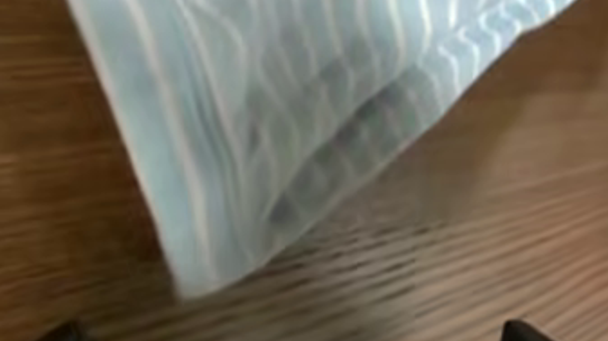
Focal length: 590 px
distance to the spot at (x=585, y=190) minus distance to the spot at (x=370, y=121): 3.4 inches
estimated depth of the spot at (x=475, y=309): 9.5 inches
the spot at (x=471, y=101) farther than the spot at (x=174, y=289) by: 1.9 inches
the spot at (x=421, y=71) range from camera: 7.2 inches
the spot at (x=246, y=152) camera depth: 6.1 inches
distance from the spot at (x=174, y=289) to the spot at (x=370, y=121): 3.0 inches
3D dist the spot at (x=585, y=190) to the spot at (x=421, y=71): 5.1 inches
